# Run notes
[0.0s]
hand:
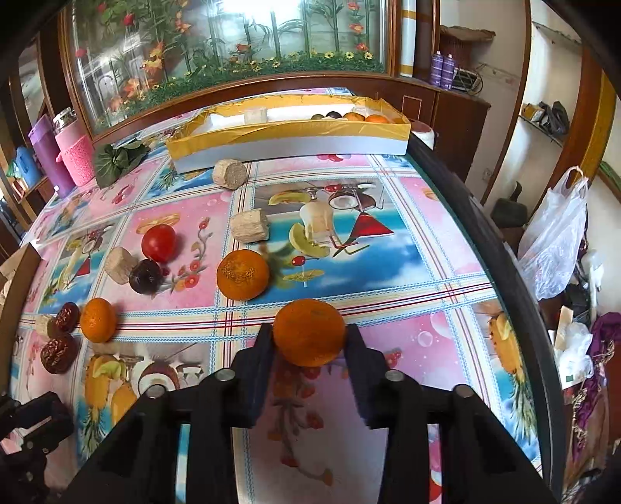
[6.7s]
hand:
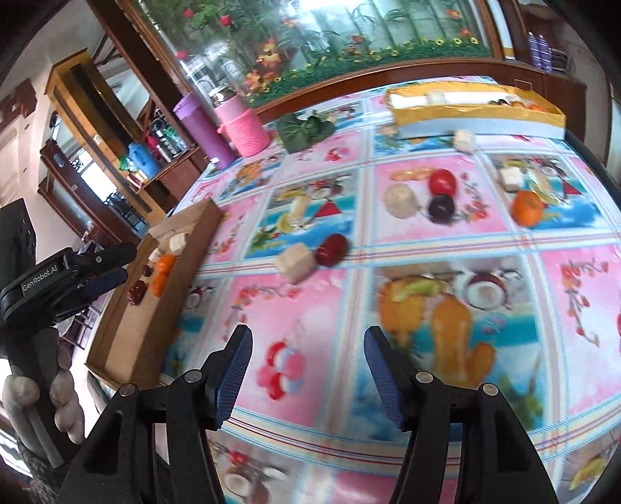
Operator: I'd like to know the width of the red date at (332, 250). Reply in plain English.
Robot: It's about 2.2 cm across.
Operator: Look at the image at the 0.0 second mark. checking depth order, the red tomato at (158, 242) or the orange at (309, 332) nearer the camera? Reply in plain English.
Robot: Going with the orange.
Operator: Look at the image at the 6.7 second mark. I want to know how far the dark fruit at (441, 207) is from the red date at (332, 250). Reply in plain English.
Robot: Roughly 9.8 cm.
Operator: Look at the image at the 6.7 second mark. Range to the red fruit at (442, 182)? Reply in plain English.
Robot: About 17.6 cm.
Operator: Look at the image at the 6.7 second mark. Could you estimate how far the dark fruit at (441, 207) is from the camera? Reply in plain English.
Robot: 16.7 cm, roughly.
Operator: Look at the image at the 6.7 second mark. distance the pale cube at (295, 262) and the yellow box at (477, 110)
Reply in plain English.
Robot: Around 29.8 cm, point to point.
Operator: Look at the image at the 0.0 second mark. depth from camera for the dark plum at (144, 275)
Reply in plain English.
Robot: It's roughly 14.2 cm from the lens.
